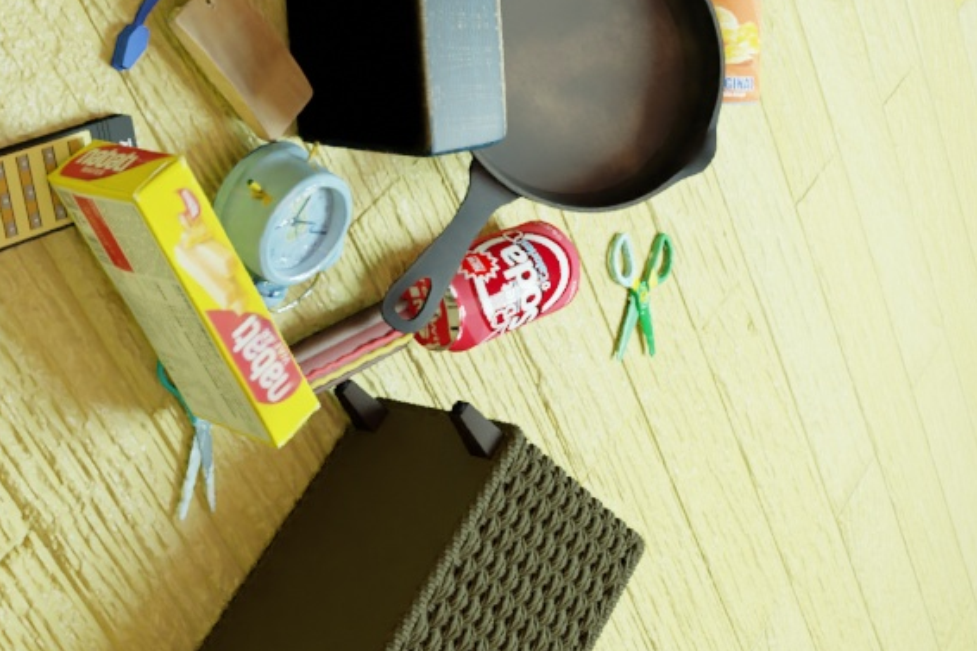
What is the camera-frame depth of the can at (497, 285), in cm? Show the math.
Edges: (413, 335), (580, 260)
Actual size across the line of sight ≈ 13.9 cm
Apparent size = √((580 - 413)² + (335 - 260)²) = 183 px
Focal length ≈ 1580 px
Depth = focal length × actual size / apparent size = 1580 × 13.9 / 183 = 120.0 cm
